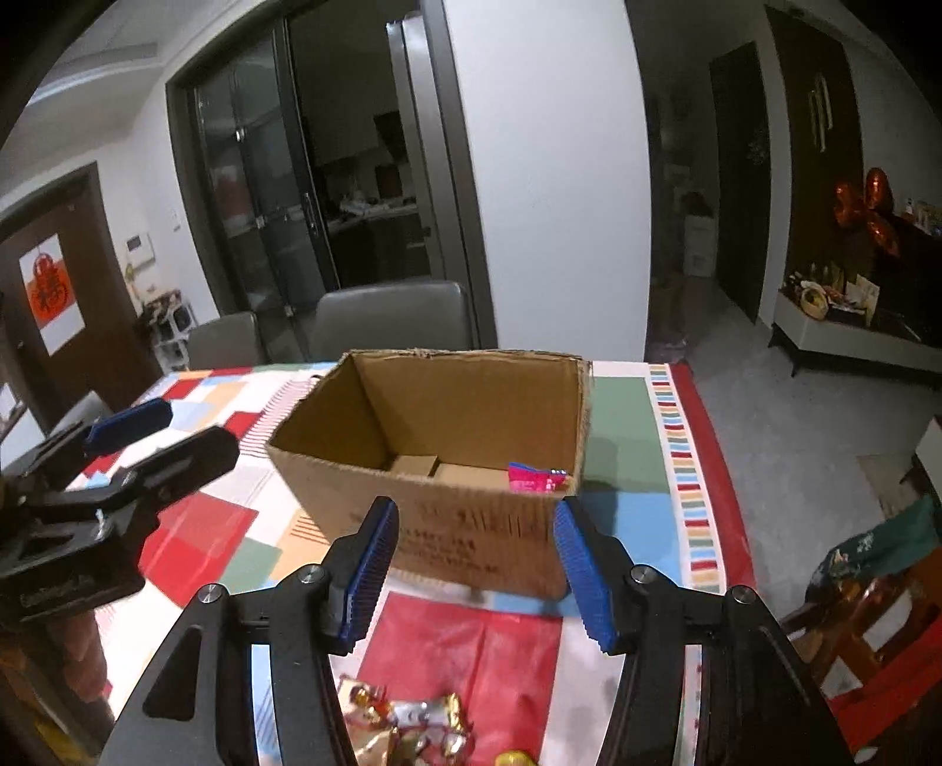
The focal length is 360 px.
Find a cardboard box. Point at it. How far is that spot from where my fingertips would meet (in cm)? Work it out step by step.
Where the fingertips would meet: pixel (479, 506), depth ~ 12.9 cm
Cardboard box: pixel (423, 429), depth ~ 39.0 cm
Forward = object depth - fingertip depth = 39.0 - 12.9 = 26.1 cm
Right of the fingertips ~ -5.8 cm
Down from the fingertips ~ -1.2 cm
Straight-line distance = sqrt(forward**2 + right**2 + down**2) = sqrt(26.1**2 + (-5.8)**2 + (-1.2)**2) = 26.8 cm
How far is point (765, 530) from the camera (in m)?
0.91
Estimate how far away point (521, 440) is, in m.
0.36
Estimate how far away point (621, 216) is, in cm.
103.1
